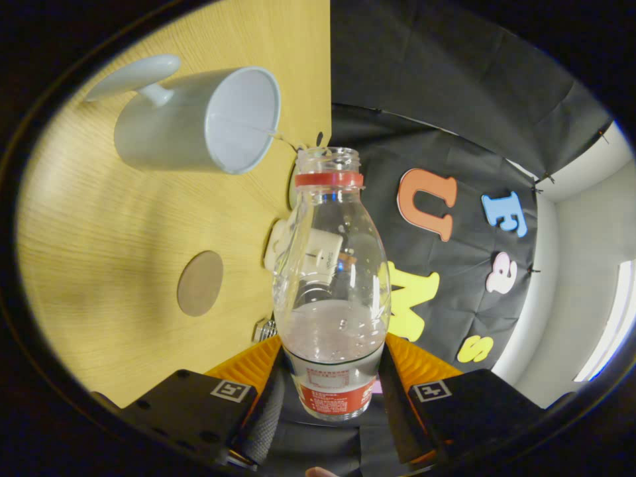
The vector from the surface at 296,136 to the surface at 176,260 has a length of 446 millimeters.
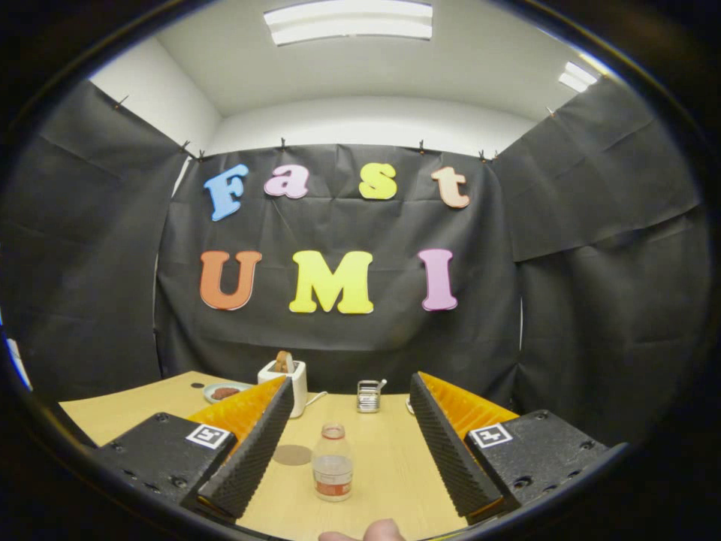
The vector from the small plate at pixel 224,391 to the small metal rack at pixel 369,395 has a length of 517 millimeters.
